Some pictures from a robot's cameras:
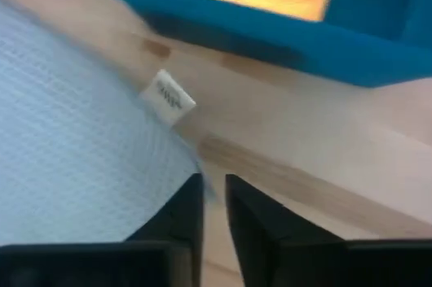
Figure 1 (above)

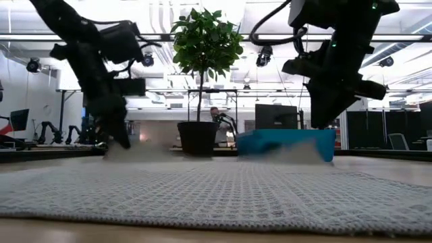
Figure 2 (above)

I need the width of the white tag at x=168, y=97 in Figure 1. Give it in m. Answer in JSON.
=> {"answer_m": 0.033}
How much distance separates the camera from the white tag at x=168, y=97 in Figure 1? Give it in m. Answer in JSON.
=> {"answer_m": 0.181}
